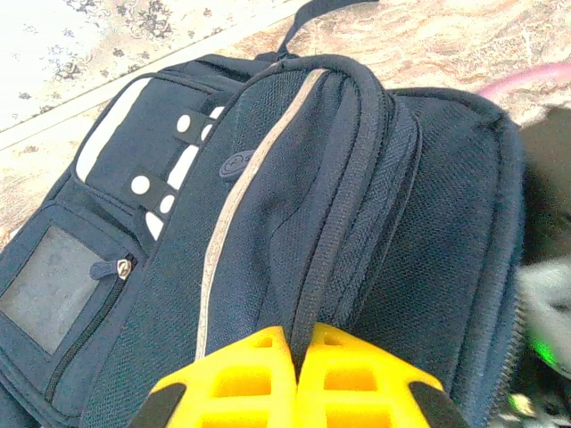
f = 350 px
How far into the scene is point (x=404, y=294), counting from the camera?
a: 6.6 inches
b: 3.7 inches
b
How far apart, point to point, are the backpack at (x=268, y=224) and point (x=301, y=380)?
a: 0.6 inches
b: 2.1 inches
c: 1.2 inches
b
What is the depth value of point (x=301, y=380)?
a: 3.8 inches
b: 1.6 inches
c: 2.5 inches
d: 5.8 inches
c
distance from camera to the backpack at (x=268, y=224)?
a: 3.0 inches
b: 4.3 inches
b
